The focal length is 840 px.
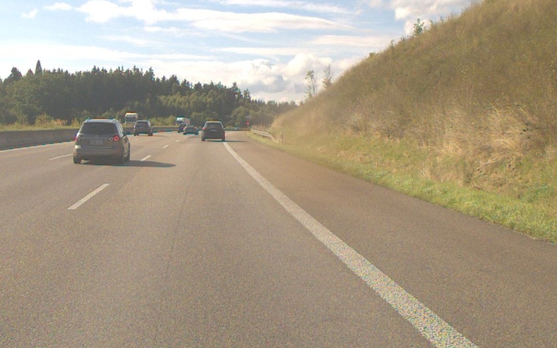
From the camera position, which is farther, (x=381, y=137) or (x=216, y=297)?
(x=381, y=137)

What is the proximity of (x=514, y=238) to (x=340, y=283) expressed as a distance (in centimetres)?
458

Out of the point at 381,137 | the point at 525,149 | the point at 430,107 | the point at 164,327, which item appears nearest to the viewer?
the point at 164,327

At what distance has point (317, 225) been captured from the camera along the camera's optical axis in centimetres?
1280

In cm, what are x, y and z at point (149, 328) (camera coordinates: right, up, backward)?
(-96, -110, -629)

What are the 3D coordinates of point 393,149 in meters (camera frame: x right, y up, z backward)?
(4.64, 0.97, -34.85)

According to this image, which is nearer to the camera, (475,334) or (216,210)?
(475,334)

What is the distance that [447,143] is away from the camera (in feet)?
95.8

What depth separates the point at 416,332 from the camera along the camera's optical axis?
6.47 m

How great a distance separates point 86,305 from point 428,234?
6225 millimetres

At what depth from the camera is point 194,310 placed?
6.87m

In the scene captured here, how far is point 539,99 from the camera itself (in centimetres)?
2216

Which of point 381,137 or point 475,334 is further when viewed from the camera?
point 381,137

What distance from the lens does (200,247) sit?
1030 cm

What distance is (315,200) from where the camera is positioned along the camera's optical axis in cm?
1694

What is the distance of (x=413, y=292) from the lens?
791 centimetres

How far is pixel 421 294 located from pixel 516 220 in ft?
19.5

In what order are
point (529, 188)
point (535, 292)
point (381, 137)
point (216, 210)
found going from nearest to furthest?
1. point (535, 292)
2. point (216, 210)
3. point (529, 188)
4. point (381, 137)

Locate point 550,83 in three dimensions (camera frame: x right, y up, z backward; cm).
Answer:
(711, 229, -2273)

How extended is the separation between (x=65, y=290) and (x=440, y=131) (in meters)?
23.8

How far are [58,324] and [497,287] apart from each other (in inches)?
166

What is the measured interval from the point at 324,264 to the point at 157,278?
1.97 meters

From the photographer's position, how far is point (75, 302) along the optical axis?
23.2 ft
